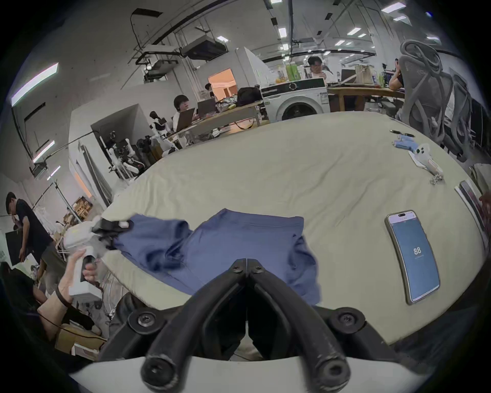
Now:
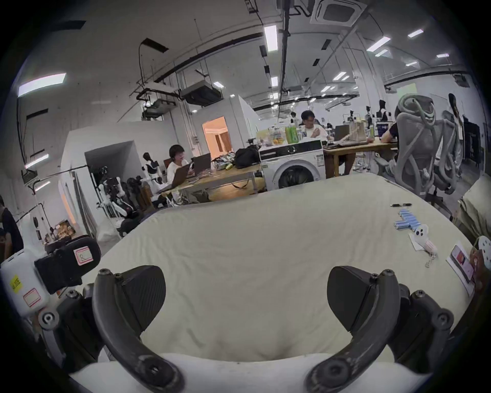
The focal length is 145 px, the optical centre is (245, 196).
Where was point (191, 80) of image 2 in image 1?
[191, 37]
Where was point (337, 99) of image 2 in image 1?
[354, 56]
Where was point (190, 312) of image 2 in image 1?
[174, 209]
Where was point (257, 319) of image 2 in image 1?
[232, 204]
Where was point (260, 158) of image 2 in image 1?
[262, 95]
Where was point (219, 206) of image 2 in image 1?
[221, 139]
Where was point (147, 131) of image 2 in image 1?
[151, 92]
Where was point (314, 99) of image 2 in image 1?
[328, 52]
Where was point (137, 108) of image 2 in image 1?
[138, 73]
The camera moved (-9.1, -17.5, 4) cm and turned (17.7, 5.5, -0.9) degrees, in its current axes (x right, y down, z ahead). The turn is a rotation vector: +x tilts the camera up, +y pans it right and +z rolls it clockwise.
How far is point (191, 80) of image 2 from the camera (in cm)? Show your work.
Same point in image 1: (191, 37)
Lens distortion: too large to triangulate
Depth ~ 519.9 cm
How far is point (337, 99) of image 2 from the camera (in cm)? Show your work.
Same point in image 1: (354, 56)
Lens distortion: too large to triangulate
Depth ~ 583.5 cm
